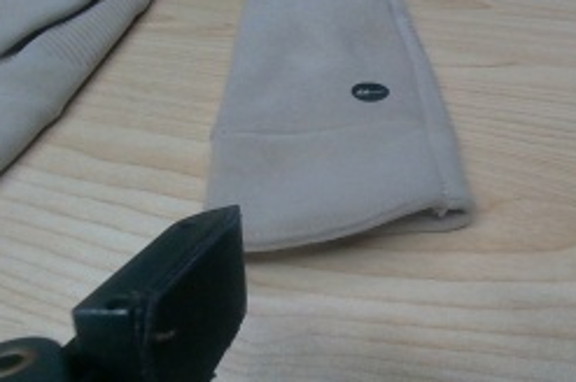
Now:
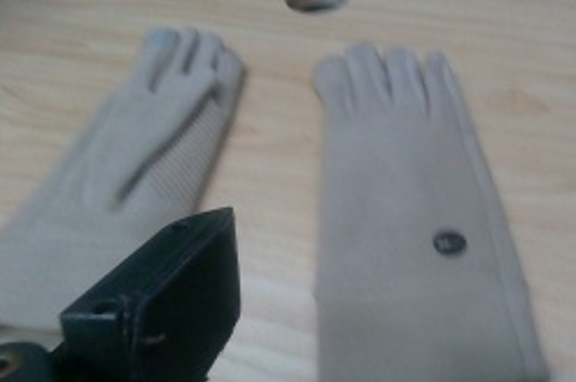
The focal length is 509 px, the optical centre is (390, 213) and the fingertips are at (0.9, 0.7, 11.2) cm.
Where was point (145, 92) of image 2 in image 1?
out of view
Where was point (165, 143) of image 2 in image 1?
[64, 15]
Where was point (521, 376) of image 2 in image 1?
[439, 196]
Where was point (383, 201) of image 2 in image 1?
[300, 58]
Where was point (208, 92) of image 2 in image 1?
out of view
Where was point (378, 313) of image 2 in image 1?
[281, 147]
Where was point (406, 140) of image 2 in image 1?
[331, 10]
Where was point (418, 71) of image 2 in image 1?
out of view
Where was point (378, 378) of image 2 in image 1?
[274, 204]
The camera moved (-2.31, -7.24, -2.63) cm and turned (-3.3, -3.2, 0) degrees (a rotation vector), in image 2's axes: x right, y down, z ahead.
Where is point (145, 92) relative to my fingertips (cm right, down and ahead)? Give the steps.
In image 1: out of view, so can't triangulate
Estimated depth ≈ 29.4 cm
Right of the camera ≈ -14.3 cm
Down from the camera ≈ -7.1 cm
Offset = (right, down, depth) - fingertips = (-14.3, -7.1, 29.4) - (0.9, 0.7, 11.2) = (-15.2, -7.8, 18.2) cm
Between the fingers? no
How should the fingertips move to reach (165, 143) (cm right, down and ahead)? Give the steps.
In image 1: (64, 15)
Lens distortion: small
Without the rotation = (64, 15) rotated by (3.3, 3.2, 0) degrees = (96, -12)
Parallax in y = -12 - 143 = -155 px
Pixels from centre = -12 - 213 = -225 px
Depth = (focal length × move down - pixels from centre × move ahead) / parallax = (509 × (-7.24) - (-225) × (-2.63)) / (-155) = (-3685.16 - 591.75) / (-155) = -4276.91 / (-155) = 27.6 cm
Right of the camera = (x - centre x) × depth / focal length = (165 - 390) × 27.6 / 509 = -12.2 cm
Down from the camera = (y - centre y) × depth / focal length = (143 - 213) × 27.6 / 509 = -3.8 cm
Offset = (right, down, depth) - fingertips = (-12.2, -3.8, 27.6) - (0.9, 0.7, 11.2) = (-13.1, -4.5, 16.4) cm
Between the fingers? no
